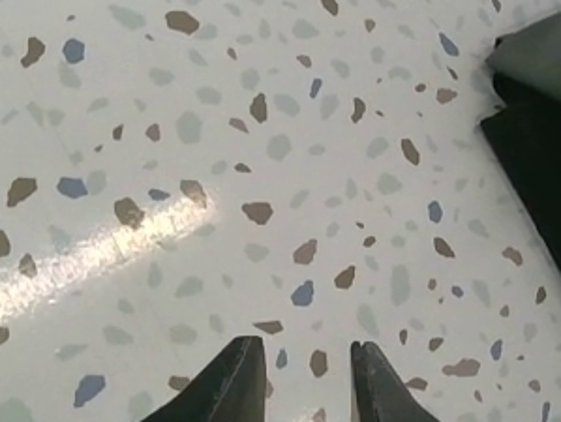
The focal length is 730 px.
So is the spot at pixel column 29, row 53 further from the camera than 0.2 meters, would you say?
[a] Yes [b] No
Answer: a
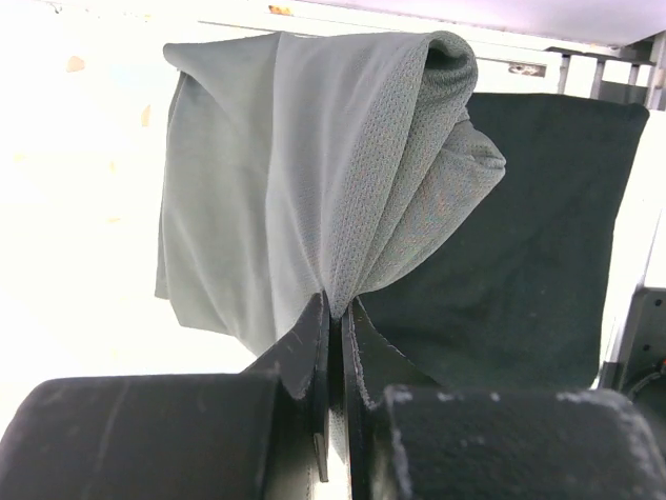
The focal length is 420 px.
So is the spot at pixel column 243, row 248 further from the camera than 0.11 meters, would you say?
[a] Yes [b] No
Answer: a
